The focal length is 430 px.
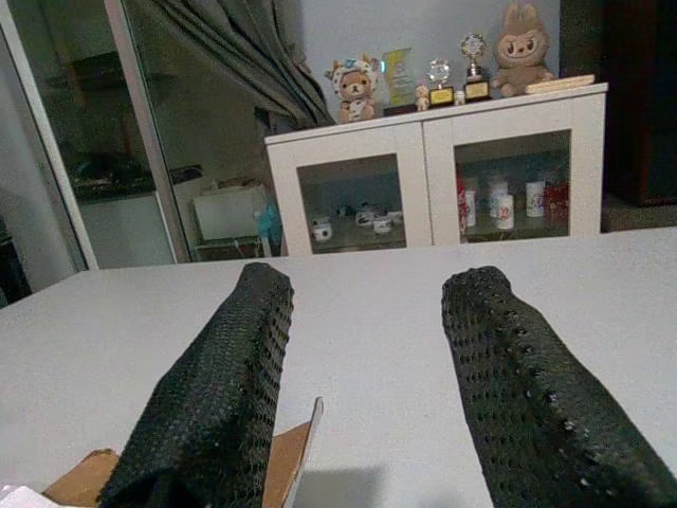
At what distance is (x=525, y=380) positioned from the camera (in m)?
0.064

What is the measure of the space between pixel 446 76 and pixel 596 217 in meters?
0.501

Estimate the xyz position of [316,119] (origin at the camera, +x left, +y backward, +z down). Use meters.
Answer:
(0.058, -1.239, -0.374)

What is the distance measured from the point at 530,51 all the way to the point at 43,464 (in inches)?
45.50

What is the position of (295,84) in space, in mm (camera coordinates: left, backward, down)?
(115, -1199, -461)

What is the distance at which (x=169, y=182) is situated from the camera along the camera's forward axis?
1.477 metres

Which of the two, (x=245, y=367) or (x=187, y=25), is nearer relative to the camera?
(x=245, y=367)

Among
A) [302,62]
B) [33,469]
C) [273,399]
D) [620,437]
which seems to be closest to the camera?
[620,437]

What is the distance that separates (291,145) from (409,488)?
2.813ft

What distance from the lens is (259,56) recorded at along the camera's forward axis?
1194 millimetres

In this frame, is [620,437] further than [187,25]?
No

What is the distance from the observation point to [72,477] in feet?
0.853

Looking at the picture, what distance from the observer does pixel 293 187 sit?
3.318ft

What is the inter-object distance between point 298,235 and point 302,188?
0.375ft

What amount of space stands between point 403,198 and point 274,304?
2.967ft

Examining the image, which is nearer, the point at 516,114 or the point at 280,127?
the point at 516,114

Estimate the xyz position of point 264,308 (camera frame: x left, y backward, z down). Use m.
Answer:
(0.013, -0.079, 0.011)

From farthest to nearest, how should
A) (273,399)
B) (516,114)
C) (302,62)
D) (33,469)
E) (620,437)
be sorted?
(302,62) > (516,114) > (33,469) > (273,399) > (620,437)

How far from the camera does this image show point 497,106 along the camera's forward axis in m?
0.870

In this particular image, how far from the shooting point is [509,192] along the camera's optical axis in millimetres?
965

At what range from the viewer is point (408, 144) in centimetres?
93.2

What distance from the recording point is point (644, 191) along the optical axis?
87.5 centimetres

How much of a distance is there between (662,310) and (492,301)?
1.154ft
